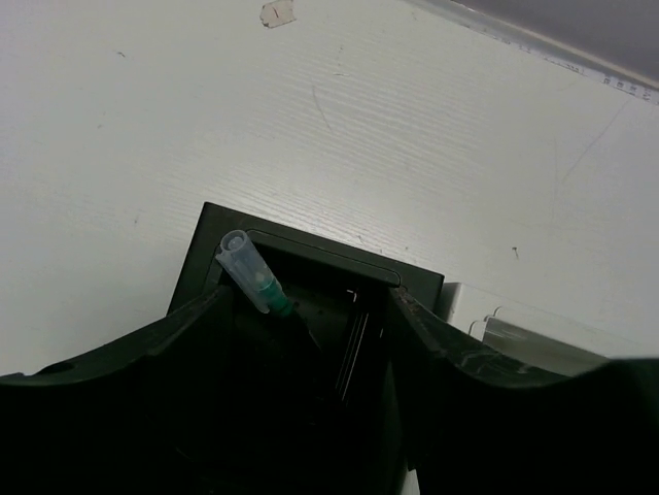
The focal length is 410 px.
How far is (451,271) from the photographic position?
0.311 metres

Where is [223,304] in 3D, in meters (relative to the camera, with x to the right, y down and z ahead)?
(-0.034, 0.019, 0.141)

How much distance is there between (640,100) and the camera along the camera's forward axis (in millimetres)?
348

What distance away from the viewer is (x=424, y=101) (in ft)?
1.069

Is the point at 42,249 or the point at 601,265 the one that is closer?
the point at 42,249

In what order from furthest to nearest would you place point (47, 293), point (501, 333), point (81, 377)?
point (47, 293) > point (501, 333) > point (81, 377)

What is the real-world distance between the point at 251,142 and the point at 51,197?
0.147m

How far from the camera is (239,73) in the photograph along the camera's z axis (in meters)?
0.311

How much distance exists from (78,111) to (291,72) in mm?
161

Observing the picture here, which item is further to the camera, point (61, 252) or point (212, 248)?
point (61, 252)

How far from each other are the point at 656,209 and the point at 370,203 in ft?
0.811

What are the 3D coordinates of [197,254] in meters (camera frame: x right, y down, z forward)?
(-0.051, 0.001, 0.164)

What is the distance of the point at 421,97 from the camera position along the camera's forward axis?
12.83 inches

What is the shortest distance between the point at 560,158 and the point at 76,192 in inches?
14.91

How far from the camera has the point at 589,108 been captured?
34.2 cm

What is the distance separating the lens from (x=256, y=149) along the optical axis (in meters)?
0.305

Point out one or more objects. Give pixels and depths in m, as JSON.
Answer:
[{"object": "white-grey container", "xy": [484, 309], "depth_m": 0.175}, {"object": "black container", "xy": [309, 246], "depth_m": 0.169}]

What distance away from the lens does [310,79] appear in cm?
31.7
